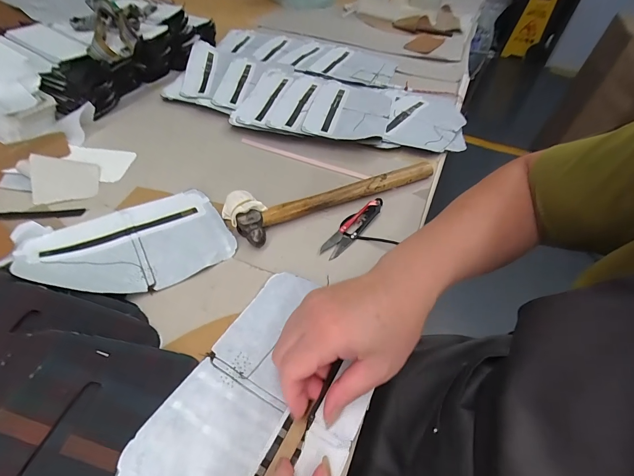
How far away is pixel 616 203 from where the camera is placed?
0.240 m

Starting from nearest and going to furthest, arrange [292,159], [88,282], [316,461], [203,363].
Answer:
1. [316,461]
2. [203,363]
3. [88,282]
4. [292,159]

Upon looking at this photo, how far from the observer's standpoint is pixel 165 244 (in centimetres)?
35.2

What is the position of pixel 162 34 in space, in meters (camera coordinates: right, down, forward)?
(-0.264, -0.349, 0.555)

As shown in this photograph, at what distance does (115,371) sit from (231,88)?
491mm

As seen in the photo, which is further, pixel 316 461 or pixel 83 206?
pixel 83 206

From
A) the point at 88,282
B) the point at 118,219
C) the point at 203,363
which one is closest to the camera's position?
the point at 203,363

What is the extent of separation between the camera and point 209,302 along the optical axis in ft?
1.017

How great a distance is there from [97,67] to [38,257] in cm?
31.9

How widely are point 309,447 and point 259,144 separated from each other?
15.91 inches

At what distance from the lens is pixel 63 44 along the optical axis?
473 millimetres

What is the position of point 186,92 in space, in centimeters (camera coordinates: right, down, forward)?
(-22.6, -25.1, 55.9)

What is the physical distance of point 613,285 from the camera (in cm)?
20.9

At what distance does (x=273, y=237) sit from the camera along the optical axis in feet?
1.215

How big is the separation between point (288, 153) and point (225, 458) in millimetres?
386

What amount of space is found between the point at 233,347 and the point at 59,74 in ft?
1.518

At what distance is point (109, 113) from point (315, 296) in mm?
506

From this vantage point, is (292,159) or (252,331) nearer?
(252,331)

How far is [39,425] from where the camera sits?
7.96 inches

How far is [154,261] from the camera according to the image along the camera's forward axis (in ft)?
1.103

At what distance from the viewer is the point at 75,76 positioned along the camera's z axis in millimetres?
459

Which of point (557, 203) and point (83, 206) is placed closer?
point (557, 203)

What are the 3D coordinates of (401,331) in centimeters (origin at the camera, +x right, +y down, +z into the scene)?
(5.9, 6.5, 22.7)
